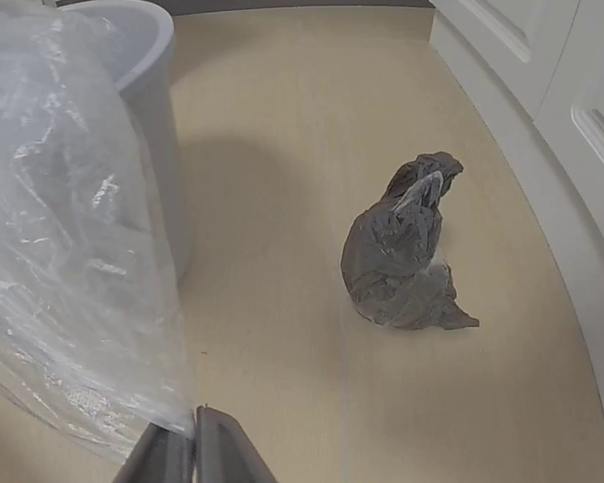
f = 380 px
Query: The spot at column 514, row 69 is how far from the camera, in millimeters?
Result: approx. 447 millimetres
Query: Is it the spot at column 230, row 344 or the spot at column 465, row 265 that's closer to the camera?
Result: the spot at column 230, row 344
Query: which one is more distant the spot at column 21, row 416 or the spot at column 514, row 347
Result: the spot at column 514, row 347
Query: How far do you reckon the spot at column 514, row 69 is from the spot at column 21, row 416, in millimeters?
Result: approx. 677 millimetres
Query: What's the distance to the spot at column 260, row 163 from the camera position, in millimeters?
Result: approx. 484 millimetres
